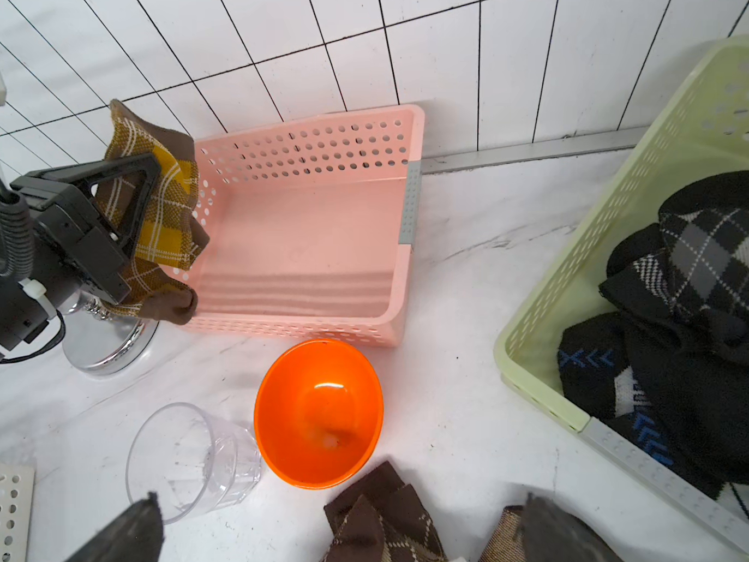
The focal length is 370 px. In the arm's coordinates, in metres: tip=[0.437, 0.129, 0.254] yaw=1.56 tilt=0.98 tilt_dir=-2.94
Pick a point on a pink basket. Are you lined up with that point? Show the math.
Pink basket: pixel (311, 239)
Where the gripper would land if it went straight down: (426, 518)
Offset right in the picture ≈ -0.106 m
Offset up in the picture ≈ 0.272 m
Picture right, in the arm's axes = (cos(yaw), sin(yaw)) = (cos(1.56), sin(1.56)) = (0.011, 1.000)
Picture up, in the arm's axes = (-sin(yaw), cos(yaw)) = (-1.000, 0.011)
Move = offset right × picture right + offset up × picture up = -0.106 × (0.011, 1.000) + 0.272 × (-1.000, 0.011) = (-0.273, -0.103) m
Goal = tip + move = (0.437, 0.129) + (-0.273, -0.103) = (0.164, 0.026) m
Distance to move = √((-0.273)² + (-0.103)²) = 0.292 m
Lined up (within 0.02 m)? 0.292 ≥ 0.02, so no
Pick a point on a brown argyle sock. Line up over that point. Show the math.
Brown argyle sock: pixel (374, 550)
Where the gripper would land if it went straight down: (426, 518)
Offset right in the picture ≈ -0.035 m
Offset up in the picture ≈ -0.018 m
Picture right, in the arm's axes = (cos(yaw), sin(yaw)) = (cos(1.56), sin(1.56)) = (0.011, 1.000)
Picture up, in the arm's axes = (-sin(yaw), cos(yaw)) = (-1.000, 0.011)
Move = offset right × picture right + offset up × picture up = -0.035 × (0.011, 1.000) + (-0.018) × (-1.000, 0.011) = (0.018, -0.035) m
Goal = tip + move = (0.437, 0.129) + (0.018, -0.035) = (0.455, 0.094) m
Distance to move = √(0.018² + (-0.035)²) = 0.039 m
Lined up to begin with (within 0.02 m)? 0.039 ≥ 0.02, so no
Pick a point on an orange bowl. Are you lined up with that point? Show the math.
Orange bowl: pixel (317, 416)
Where the gripper would land if it went straight down: (426, 518)
Offset right in the picture ≈ -0.091 m
Offset up in the picture ≈ 0.078 m
Picture right, in the arm's axes = (cos(yaw), sin(yaw)) = (cos(1.56), sin(1.56)) = (0.011, 1.000)
Picture up, in the arm's axes = (-sin(yaw), cos(yaw)) = (-1.000, 0.011)
Move = offset right × picture right + offset up × picture up = -0.091 × (0.011, 1.000) + 0.078 × (-1.000, 0.011) = (-0.079, -0.090) m
Goal = tip + move = (0.437, 0.129) + (-0.079, -0.090) = (0.358, 0.039) m
Distance to move = √((-0.079)² + (-0.090)²) = 0.120 m
Lined up (within 0.02 m)? 0.120 ≥ 0.02, so no
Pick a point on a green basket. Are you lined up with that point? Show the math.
Green basket: pixel (567, 268)
Where the gripper would land if it went straight down: (426, 518)
Offset right in the picture ≈ 0.123 m
Offset up in the picture ≈ 0.153 m
Picture right, in the arm's axes = (cos(yaw), sin(yaw)) = (cos(1.56), sin(1.56)) = (0.011, 1.000)
Picture up, in the arm's axes = (-sin(yaw), cos(yaw)) = (-1.000, 0.011)
Move = offset right × picture right + offset up × picture up = 0.123 × (0.011, 1.000) + 0.153 × (-1.000, 0.011) = (-0.152, 0.125) m
Goal = tip + move = (0.437, 0.129) + (-0.152, 0.125) = (0.285, 0.254) m
Distance to move = √((-0.152)² + 0.125²) = 0.197 m
Lined up (within 0.02 m)? 0.197 ≥ 0.02, so no
